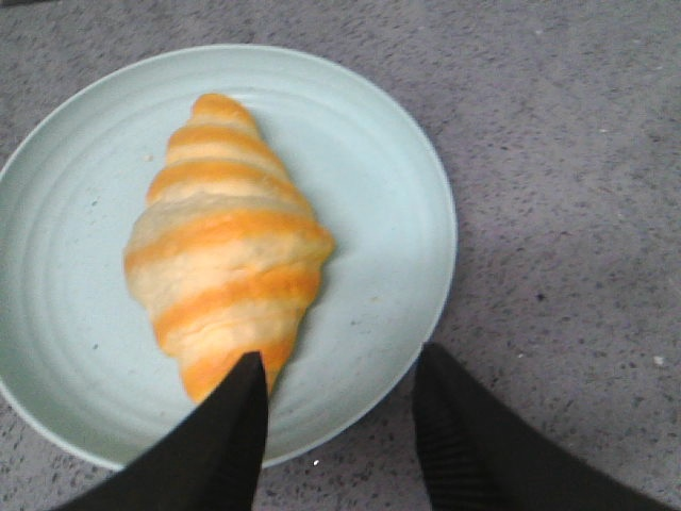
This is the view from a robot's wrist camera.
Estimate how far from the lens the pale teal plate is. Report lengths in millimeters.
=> Roughly 265 mm.
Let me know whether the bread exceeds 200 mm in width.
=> No.
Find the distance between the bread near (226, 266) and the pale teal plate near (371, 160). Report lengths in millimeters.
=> Roughly 105 mm.
